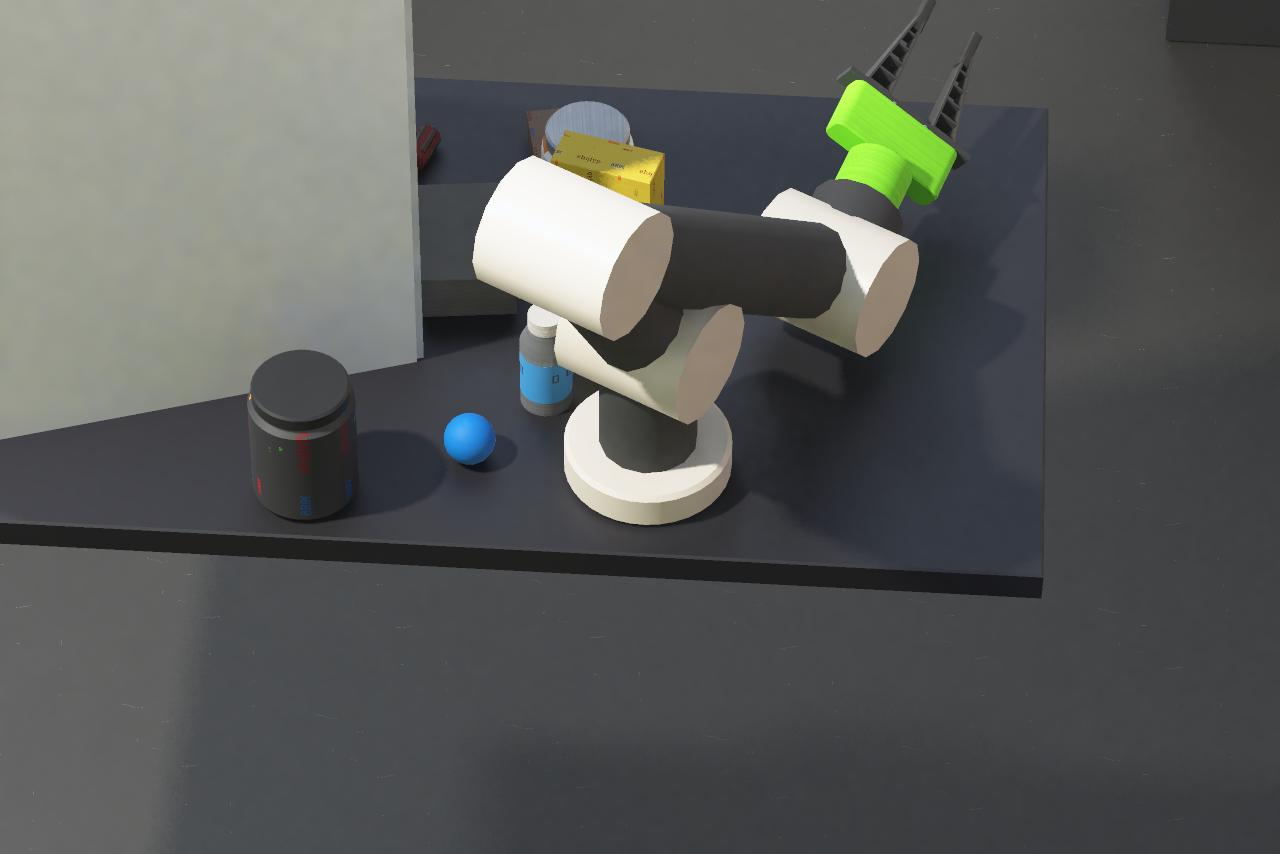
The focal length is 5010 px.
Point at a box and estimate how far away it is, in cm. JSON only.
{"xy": [453, 252], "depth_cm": 426.6}
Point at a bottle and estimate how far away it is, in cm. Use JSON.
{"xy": [542, 366], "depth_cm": 415.4}
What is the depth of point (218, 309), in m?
4.13
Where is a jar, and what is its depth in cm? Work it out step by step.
Location: (303, 435)
Edge pixels: (298, 350), (307, 519)
Apparent size = sqrt((307 - 298)**2 + (519 - 350)**2) = 169 px
Real size ~ 14.2 cm
Distance from the camera = focal length * real size / apparent size = 5010 * 14.2 / 169 = 421.0 cm
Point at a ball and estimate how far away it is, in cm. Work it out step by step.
Location: (469, 438)
Edge pixels: (469, 413), (469, 464)
Apparent size = 464 - 413 = 51 px
Real size ~ 4.2 cm
Distance from the camera = focal length * real size / apparent size = 5010 * 4.2 / 51 = 412.6 cm
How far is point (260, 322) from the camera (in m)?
4.16
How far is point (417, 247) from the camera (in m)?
4.15
